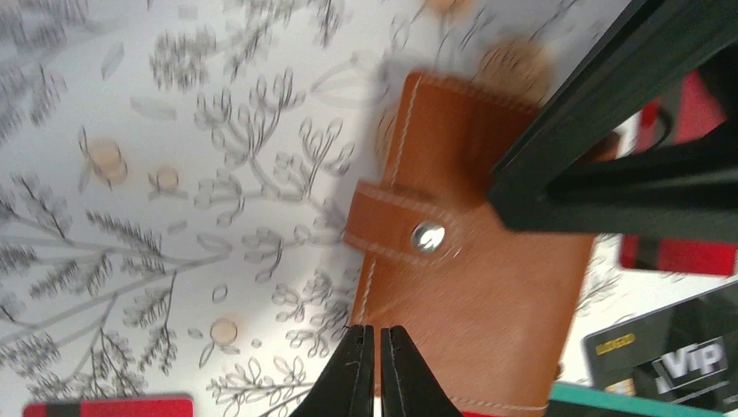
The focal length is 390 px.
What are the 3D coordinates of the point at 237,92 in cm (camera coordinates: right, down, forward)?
(-4.3, -3.8, 12.7)

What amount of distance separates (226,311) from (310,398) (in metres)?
0.082

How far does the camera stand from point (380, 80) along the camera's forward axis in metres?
0.132

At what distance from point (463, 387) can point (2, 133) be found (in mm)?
167

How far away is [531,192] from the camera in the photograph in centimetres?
10.3

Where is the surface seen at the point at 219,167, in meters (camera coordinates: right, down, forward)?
(-0.050, -0.014, 0.128)

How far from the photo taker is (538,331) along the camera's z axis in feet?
0.423

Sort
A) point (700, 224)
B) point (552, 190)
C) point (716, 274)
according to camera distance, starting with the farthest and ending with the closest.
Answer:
point (716, 274) → point (552, 190) → point (700, 224)

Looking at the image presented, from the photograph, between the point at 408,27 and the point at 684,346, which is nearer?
the point at 408,27

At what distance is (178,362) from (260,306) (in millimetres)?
34

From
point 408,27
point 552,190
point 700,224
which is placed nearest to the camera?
point 700,224

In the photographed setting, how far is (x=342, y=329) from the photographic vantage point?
13.8 cm

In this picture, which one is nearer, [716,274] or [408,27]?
[408,27]

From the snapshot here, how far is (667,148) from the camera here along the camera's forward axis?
106mm

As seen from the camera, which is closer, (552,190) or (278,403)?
(552,190)

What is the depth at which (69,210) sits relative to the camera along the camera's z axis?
0.405ft

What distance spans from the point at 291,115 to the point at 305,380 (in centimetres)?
9.3

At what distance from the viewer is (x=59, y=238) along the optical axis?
124mm

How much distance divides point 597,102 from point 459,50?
0.210 feet

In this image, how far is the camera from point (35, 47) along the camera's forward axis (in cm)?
11.8

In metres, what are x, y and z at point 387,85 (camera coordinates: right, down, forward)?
(0.006, -0.042, 0.132)

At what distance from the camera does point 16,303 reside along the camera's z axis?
124 mm

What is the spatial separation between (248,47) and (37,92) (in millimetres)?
66
